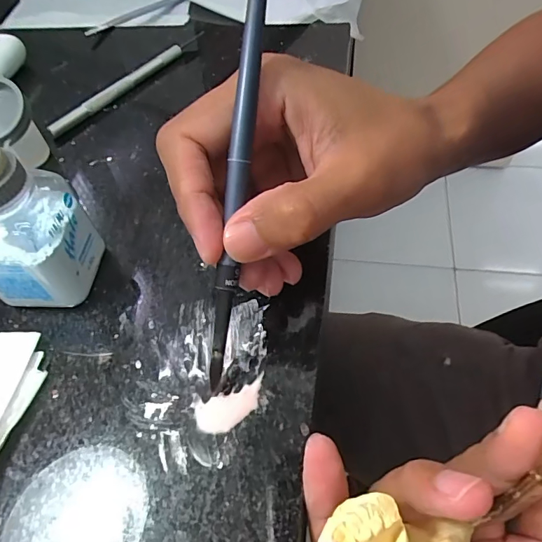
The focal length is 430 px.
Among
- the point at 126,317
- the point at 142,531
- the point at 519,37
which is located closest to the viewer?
the point at 142,531

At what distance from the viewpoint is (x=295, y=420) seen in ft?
0.523

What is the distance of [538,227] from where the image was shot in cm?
111.3

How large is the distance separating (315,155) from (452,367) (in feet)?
1.124

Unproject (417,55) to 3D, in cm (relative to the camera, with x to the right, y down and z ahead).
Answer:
(35.8, -52.8, 105.3)

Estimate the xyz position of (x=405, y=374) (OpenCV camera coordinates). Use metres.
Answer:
(0.135, 0.104, 0.431)

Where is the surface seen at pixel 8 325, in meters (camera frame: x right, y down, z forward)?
(-0.118, 0.025, 0.194)

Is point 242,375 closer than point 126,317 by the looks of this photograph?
Yes

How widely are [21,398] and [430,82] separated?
4.034 feet

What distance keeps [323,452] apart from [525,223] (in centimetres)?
118.0

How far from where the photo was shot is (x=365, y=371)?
43.5 cm

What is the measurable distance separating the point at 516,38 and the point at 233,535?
327mm

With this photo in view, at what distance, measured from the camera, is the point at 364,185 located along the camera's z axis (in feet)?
0.480

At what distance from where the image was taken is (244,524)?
0.463ft

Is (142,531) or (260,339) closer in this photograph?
(142,531)

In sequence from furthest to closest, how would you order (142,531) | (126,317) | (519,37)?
(519,37) > (126,317) > (142,531)

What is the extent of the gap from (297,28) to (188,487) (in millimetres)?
333

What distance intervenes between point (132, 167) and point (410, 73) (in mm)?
1040

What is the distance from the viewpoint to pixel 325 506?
14.2 cm

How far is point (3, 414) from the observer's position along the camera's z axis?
0.161 m

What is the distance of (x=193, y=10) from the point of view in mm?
414

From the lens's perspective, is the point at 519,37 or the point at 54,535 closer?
the point at 54,535

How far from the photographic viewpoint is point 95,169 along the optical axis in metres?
0.250
